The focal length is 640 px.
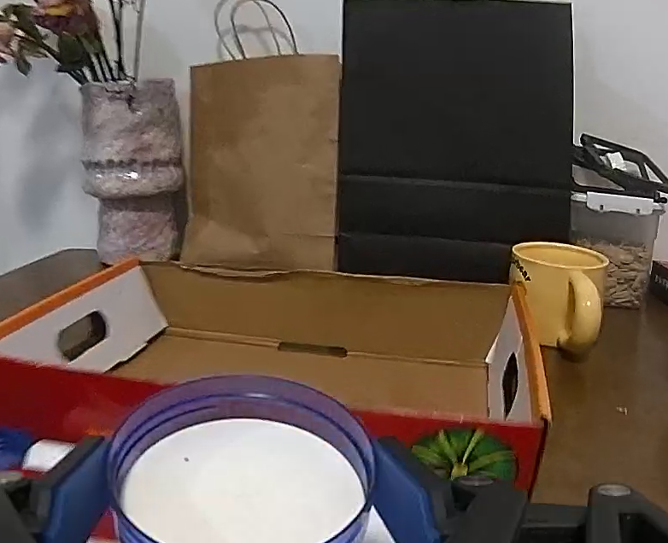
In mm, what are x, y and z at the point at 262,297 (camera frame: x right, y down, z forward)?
(-60, 22, 537)

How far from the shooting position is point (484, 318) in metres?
0.50

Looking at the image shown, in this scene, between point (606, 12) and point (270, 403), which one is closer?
point (270, 403)

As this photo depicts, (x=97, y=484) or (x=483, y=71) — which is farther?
(x=483, y=71)

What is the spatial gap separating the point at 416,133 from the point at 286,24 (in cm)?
24.6

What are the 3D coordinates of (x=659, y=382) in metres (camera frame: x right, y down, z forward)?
(0.277, 0.089, 0.481)

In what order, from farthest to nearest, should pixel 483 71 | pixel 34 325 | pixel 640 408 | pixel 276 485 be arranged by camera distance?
pixel 483 71 > pixel 640 408 > pixel 34 325 > pixel 276 485

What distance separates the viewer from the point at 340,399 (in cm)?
45.5

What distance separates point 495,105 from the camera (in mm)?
644

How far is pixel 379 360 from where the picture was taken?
1.711ft

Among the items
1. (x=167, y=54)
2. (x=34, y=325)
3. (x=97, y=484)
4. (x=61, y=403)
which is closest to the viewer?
(x=97, y=484)

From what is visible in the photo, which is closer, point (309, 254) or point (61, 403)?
point (61, 403)

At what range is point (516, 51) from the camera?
62.4 cm

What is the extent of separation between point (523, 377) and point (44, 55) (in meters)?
0.69

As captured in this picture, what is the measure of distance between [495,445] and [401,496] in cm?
18.3

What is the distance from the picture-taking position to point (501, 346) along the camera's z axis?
475 mm

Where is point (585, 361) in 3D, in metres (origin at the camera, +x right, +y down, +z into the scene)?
(0.223, 0.076, 0.525)

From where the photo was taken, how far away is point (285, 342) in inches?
21.29

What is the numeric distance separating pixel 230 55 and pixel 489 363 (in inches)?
21.05

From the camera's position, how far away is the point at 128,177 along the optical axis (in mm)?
754

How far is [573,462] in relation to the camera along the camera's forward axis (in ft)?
1.22

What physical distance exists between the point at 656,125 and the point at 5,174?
96.6 centimetres

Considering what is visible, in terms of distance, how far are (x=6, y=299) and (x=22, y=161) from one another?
1.171 feet
